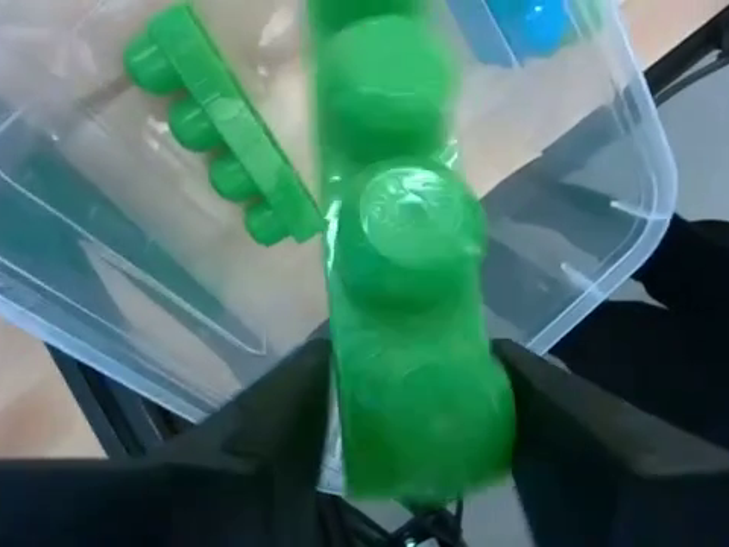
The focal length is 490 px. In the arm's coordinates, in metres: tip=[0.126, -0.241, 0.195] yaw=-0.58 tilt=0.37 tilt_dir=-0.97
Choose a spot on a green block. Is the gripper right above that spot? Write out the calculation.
Green block: pixel (404, 304)
Where the gripper would land: (414, 363)
Error right in the image ~ -0.008 m
Error up in the image ~ 0.025 m
Image right, in the arm's axes = (cos(yaw), sin(yaw)) = (cos(-0.58), sin(-0.58)) = (0.836, -0.548)
Image up, in the arm's axes = (-sin(yaw), cos(yaw)) = (0.548, 0.836)
Move = error right * image right + error up * image up = -0.008 * (0.836, -0.548) + 0.025 * (0.548, 0.836) = (0.007, 0.025) m
Goal = tip + move = (0.126, -0.241) + (0.007, 0.025) = (0.133, -0.216) m
Length of the move = sqrt(0.007**2 + 0.025**2) = 0.026 m
Lined up (within 0.02 m)? 0.026 >= 0.02, so no
